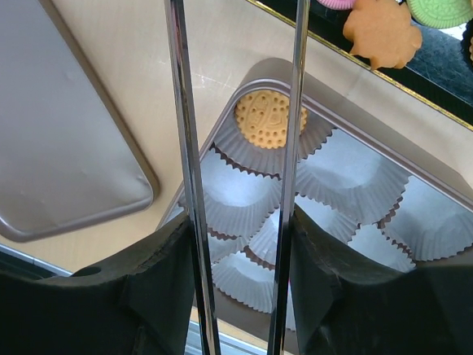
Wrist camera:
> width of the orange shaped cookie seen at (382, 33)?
40 millimeters
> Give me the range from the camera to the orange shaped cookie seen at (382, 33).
168 millimeters
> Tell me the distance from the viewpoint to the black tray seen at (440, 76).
193 millimeters
